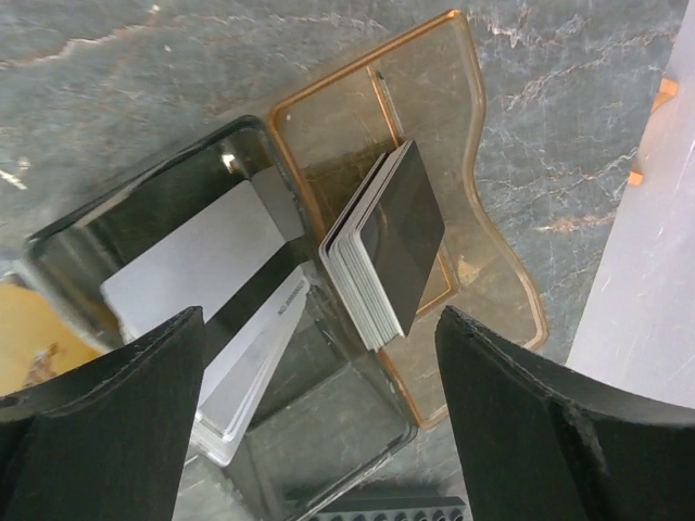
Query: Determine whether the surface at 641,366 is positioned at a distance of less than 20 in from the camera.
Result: yes
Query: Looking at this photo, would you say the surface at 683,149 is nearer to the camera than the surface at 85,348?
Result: no
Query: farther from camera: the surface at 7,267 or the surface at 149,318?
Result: Farther: the surface at 7,267
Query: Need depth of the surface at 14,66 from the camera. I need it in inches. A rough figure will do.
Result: That's 7 in.
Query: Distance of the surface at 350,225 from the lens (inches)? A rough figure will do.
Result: About 7 in from the camera.
